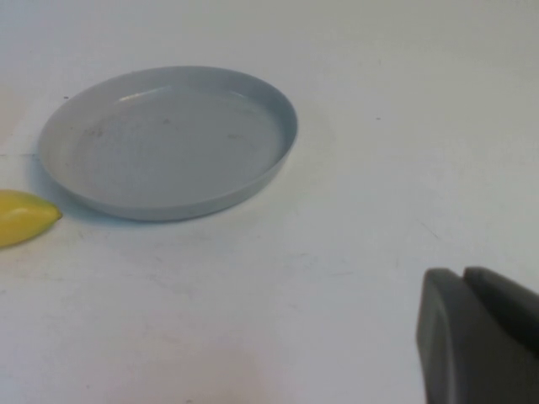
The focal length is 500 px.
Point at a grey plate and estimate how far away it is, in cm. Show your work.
Location: (168, 144)
Endpoints: (38, 143), (292, 143)
Size in the image = 292 − 38 = 254 px
True size ≈ 18.0 cm
Depth = focal length × true size ÷ size in the image = 500 × 18.0 ÷ 254 = 35.4 cm
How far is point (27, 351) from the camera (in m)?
0.252
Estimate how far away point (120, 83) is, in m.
0.423
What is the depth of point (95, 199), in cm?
31.3
